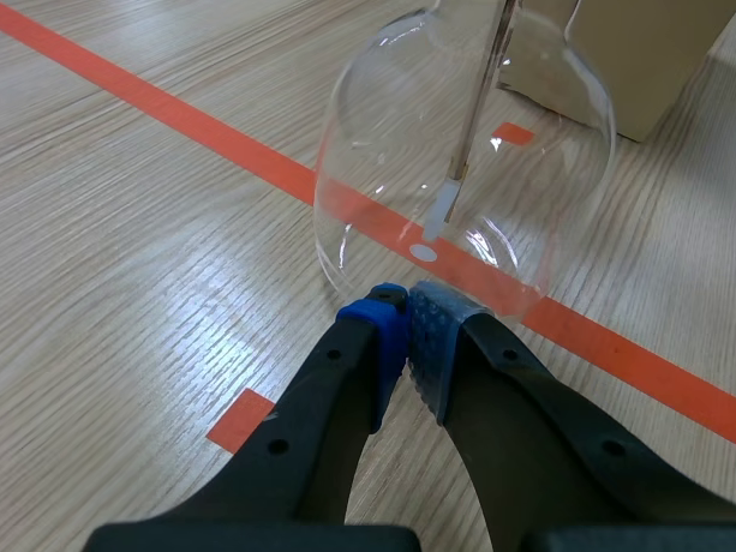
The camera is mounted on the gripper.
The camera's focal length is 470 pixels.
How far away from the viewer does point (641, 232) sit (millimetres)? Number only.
227
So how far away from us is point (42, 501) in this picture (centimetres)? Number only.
12.8
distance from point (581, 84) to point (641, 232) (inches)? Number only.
4.1
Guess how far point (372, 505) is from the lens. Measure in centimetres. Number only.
13.7
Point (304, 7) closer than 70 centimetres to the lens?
Yes.
